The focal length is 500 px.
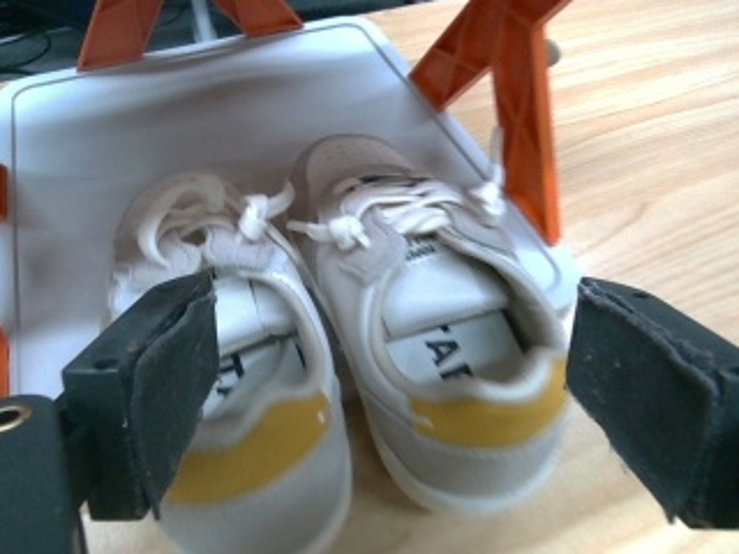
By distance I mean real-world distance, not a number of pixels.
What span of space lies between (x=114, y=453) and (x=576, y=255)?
22.9 centimetres

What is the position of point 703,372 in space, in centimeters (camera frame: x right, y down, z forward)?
(4.4, 1.3, 6.8)

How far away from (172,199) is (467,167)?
16.1 cm

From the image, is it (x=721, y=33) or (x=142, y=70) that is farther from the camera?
(x=721, y=33)

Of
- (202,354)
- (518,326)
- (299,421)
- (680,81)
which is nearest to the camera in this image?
(202,354)

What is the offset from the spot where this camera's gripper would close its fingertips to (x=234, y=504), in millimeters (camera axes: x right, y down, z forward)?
(-33, 42, -6)

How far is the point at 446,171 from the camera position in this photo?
264mm

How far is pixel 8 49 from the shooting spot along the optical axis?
1.413m

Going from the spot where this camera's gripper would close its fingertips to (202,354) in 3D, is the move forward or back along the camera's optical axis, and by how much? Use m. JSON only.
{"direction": "back", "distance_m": 0.030}

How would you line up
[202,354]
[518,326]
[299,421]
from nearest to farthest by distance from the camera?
[202,354] < [299,421] < [518,326]

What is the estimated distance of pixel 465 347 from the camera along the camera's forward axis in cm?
15.2

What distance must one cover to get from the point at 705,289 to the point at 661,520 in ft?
0.371

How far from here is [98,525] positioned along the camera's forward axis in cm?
16.6

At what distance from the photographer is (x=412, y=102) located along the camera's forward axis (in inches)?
11.70

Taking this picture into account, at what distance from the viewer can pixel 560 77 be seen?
0.336 meters

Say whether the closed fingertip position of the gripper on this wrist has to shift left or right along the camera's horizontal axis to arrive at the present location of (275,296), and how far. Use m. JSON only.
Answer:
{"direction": "left", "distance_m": 0.029}

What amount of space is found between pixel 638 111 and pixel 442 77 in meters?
0.134

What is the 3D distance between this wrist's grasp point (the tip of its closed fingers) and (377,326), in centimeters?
2.9

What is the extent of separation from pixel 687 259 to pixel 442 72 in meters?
0.156

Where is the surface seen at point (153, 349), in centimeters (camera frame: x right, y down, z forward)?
(-3.0, 1.0, 6.8)

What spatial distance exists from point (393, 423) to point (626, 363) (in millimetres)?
73

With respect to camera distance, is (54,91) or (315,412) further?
(54,91)

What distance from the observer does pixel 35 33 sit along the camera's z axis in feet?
4.816

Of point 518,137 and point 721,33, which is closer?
point 518,137

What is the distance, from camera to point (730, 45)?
36.8 cm

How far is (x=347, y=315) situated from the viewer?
147mm

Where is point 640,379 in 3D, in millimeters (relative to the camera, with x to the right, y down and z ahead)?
(42, 16, 79)
